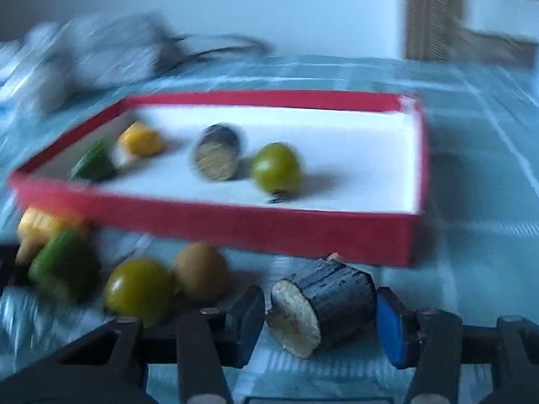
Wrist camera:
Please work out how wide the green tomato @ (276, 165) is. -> Looks like 3.3 cm.
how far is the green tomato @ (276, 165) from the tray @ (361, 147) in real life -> Estimated: 9.7 cm.
